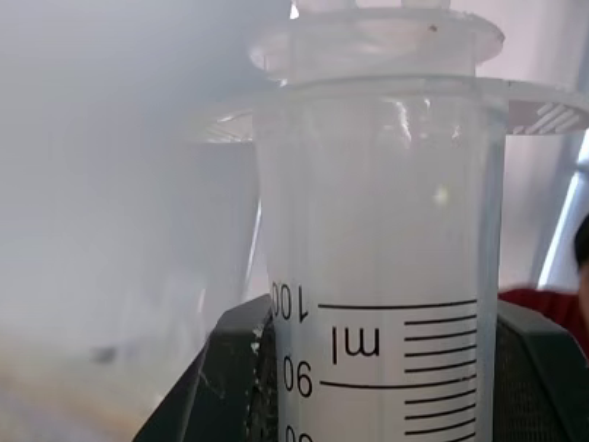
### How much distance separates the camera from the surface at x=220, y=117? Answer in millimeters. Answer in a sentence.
That's 90 mm.

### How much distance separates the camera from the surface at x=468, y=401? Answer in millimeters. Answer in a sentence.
That's 79 mm.

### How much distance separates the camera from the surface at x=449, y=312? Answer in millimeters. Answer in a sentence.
That's 78 mm.

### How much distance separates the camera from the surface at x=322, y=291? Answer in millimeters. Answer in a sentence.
That's 80 mm.

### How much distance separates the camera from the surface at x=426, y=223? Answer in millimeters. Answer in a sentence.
That's 78 mm.

